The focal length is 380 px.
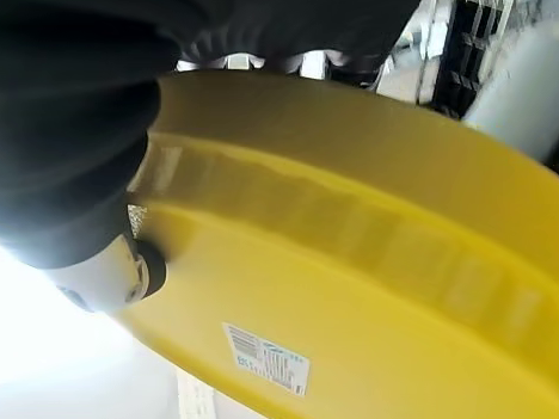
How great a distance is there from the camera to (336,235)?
75mm

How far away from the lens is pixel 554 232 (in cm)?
8.3

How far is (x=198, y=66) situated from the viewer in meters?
0.103

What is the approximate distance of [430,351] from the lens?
107 millimetres

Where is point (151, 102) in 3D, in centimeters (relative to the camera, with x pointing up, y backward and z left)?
(1.8, -6.2, 2.2)

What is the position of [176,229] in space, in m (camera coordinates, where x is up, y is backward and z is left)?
(-0.006, -0.110, 0.031)

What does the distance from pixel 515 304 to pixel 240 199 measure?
0.179ft

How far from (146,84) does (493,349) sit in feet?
0.257

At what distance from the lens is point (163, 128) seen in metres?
0.086

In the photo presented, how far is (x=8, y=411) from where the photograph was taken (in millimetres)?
798

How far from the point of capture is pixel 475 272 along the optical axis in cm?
7.6

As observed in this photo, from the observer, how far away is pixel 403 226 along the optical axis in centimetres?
7.5

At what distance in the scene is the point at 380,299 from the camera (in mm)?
76

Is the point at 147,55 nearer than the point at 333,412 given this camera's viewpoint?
Yes

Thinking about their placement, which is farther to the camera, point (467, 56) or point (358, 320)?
point (467, 56)

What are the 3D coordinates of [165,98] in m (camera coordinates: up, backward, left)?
(0.028, -0.092, 0.029)

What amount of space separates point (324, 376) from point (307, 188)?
0.347 ft

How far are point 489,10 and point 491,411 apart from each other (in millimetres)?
411

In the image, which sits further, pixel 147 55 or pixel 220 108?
pixel 220 108

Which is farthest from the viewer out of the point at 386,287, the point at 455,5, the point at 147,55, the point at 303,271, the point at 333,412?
the point at 455,5

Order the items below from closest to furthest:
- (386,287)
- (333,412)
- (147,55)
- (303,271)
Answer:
(147,55) → (386,287) → (303,271) → (333,412)
